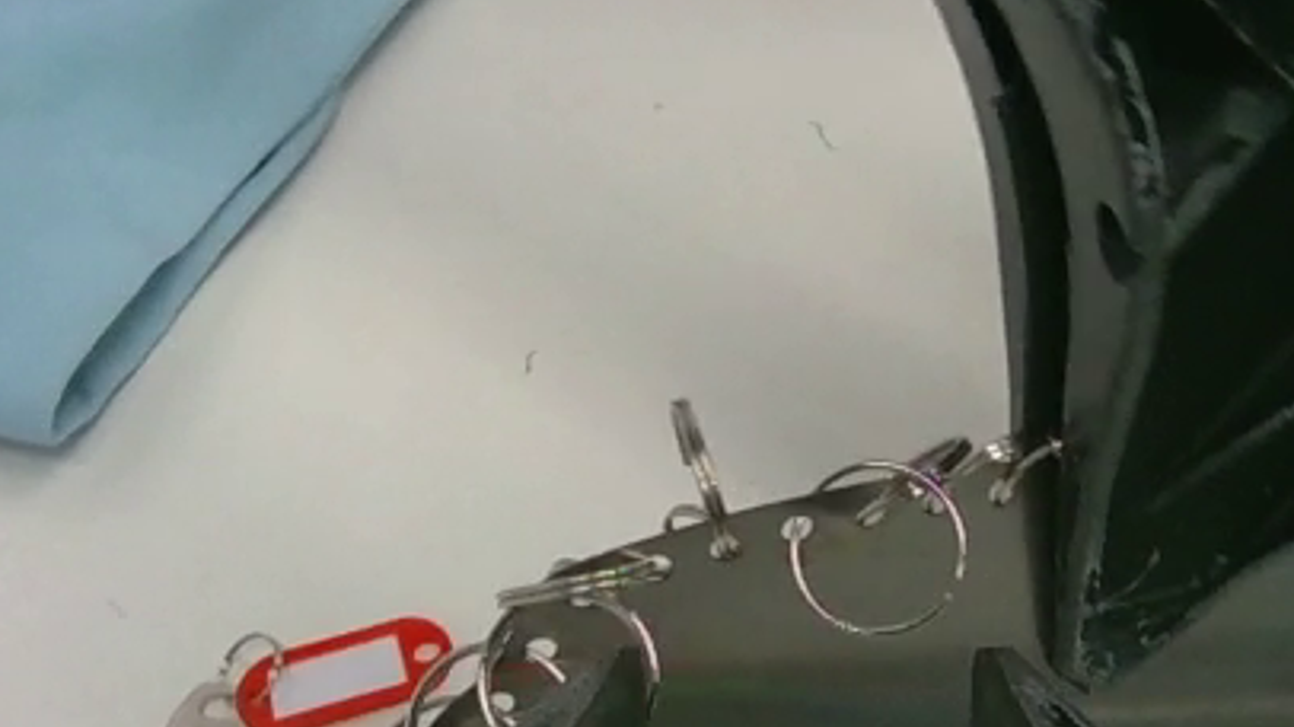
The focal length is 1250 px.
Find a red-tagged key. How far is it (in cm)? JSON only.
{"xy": [355, 674], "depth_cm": 28.6}
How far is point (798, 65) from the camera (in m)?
0.44
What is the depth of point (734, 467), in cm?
32.8
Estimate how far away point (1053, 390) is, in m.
0.17
